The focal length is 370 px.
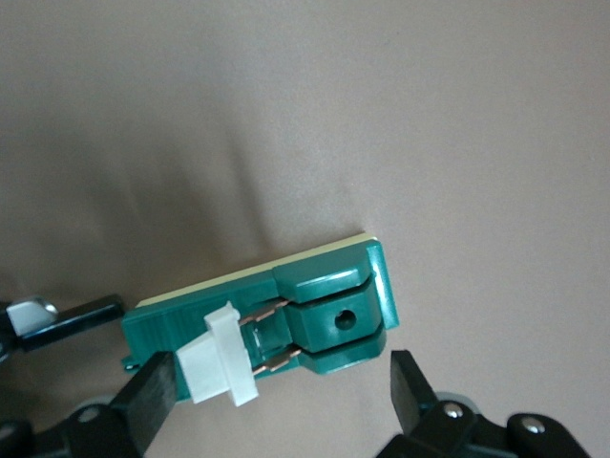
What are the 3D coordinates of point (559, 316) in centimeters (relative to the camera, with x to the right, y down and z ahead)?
(15.3, 5.2, 21.9)

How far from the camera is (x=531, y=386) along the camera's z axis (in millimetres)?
222

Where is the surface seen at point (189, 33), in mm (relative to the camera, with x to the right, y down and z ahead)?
(-54, -90, 171)

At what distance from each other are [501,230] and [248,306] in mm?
147

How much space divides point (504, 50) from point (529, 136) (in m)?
0.048

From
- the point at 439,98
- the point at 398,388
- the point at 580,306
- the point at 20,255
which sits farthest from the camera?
the point at 580,306

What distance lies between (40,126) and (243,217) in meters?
0.099

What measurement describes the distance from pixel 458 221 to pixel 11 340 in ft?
0.696

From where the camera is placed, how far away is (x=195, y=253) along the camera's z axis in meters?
0.182

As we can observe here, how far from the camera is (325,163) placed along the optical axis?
0.187 meters

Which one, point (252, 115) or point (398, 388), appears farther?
point (252, 115)

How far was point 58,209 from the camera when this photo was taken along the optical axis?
17.0cm

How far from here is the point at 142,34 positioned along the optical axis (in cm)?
16.7

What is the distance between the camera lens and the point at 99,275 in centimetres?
17.6

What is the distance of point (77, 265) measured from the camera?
17.4 centimetres

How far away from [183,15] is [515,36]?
17.0 centimetres

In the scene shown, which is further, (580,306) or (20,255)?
(580,306)

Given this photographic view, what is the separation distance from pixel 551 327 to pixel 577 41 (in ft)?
0.534

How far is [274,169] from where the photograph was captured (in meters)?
0.183

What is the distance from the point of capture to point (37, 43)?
0.529ft

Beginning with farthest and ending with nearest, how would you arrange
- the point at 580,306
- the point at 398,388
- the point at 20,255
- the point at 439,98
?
the point at 580,306, the point at 439,98, the point at 20,255, the point at 398,388

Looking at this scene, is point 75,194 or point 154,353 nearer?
point 154,353

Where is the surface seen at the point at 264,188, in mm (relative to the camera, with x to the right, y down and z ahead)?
(-20, -20, 184)
